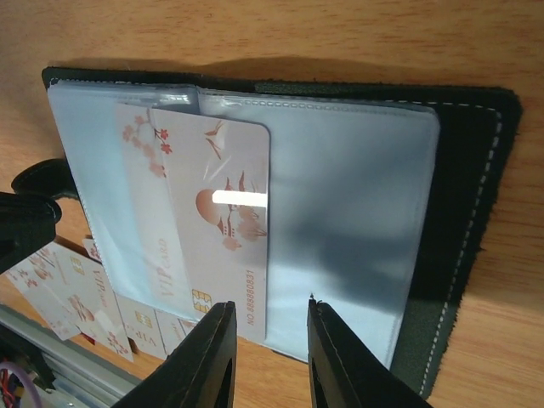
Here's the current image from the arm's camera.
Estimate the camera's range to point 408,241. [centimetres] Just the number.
8.4

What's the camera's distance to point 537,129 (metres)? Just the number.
0.068

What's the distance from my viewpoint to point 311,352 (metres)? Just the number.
0.090

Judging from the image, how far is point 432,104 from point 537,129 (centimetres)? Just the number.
2.1

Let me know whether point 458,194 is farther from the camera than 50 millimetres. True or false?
True.

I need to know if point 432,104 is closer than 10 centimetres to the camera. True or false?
True.

